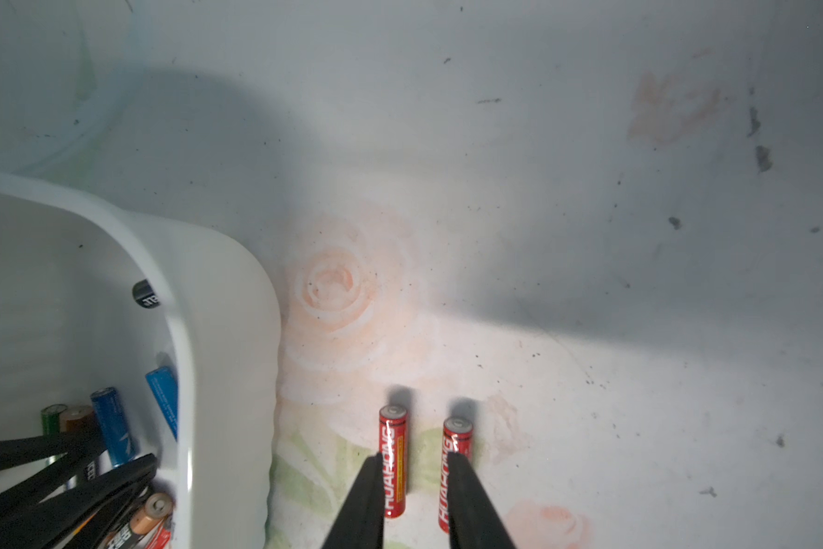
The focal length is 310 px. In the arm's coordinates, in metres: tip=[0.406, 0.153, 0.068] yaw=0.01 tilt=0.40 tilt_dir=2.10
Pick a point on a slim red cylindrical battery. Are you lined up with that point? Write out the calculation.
Slim red cylindrical battery: pixel (392, 415)
Spot straight below the gripper: (429, 385)
Offset right in the picture ≈ -0.015 m
Offset up in the picture ≈ -0.011 m
Picture right, in the arm's axes = (cos(yaw), sin(yaw)) = (cos(0.01), sin(0.01)) = (1.000, 0.010)
Picture up, in the arm's axes = (-sin(yaw), cos(yaw)) = (-0.010, 1.000)
Move = offset right * picture right + offset up * picture up = -0.015 * (1.000, 0.010) + (-0.011) * (-0.010, 1.000) = (-0.015, -0.011) m
Target = tip + move = (0.406, 0.153) + (-0.015, -0.011) = (0.391, 0.142) m
Distance to move = sqrt((-0.015)^2 + (-0.011)^2) = 0.019 m
Lined up (within 0.02 m)? 0.019 < 0.02, so yes
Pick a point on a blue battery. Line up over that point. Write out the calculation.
Blue battery: pixel (104, 398)
Spot straight below the gripper: (429, 385)
Offset right in the picture ≈ -0.186 m
Offset up in the picture ≈ -0.021 m
Picture right, in the arm's axes = (cos(yaw), sin(yaw)) = (cos(0.01), sin(0.01)) = (1.000, 0.010)
Picture up, in the arm's axes = (-sin(yaw), cos(yaw)) = (-0.010, 1.000)
Move = offset right * picture right + offset up * picture up = -0.186 * (1.000, 0.010) + (-0.021) * (-0.010, 1.000) = (-0.186, -0.023) m
Target = tip + move = (0.406, 0.153) + (-0.186, -0.023) = (0.220, 0.130) m
Distance to move = sqrt((-0.186)^2 + (-0.023)^2) = 0.187 m
Lined up before moving (within 0.02 m)? 0.187 >= 0.02, so no
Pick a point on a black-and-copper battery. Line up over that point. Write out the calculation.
Black-and-copper battery: pixel (76, 419)
Spot straight below the gripper: (429, 385)
Offset right in the picture ≈ -0.199 m
Offset up in the picture ≈ -0.031 m
Picture right, in the arm's axes = (cos(yaw), sin(yaw)) = (cos(0.01), sin(0.01)) = (1.000, 0.010)
Picture up, in the arm's axes = (-sin(yaw), cos(yaw)) = (-0.010, 1.000)
Move = offset right * picture right + offset up * picture up = -0.199 * (1.000, 0.010) + (-0.031) * (-0.010, 1.000) = (-0.199, -0.033) m
Target = tip + move = (0.406, 0.153) + (-0.199, -0.033) = (0.207, 0.120) m
Distance to move = sqrt((-0.199)^2 + (-0.033)^2) = 0.202 m
Lined up before moving (within 0.02 m)? 0.202 >= 0.02, so no
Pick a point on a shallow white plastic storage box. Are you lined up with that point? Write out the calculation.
Shallow white plastic storage box: pixel (55, 254)
Spot straight below the gripper: (429, 385)
Offset right in the picture ≈ -0.219 m
Offset up in the picture ≈ 0.055 m
Picture right, in the arm's axes = (cos(yaw), sin(yaw)) = (cos(0.01), sin(0.01)) = (1.000, 0.010)
Picture up, in the arm's axes = (-sin(yaw), cos(yaw)) = (-0.010, 1.000)
Move = offset right * picture right + offset up * picture up = -0.219 * (1.000, 0.010) + 0.055 * (-0.010, 1.000) = (-0.220, 0.053) m
Target = tip + move = (0.406, 0.153) + (-0.220, 0.053) = (0.186, 0.206) m
Distance to move = sqrt((-0.220)^2 + 0.053^2) = 0.226 m
Lined up (within 0.02 m)? 0.226 >= 0.02, so no
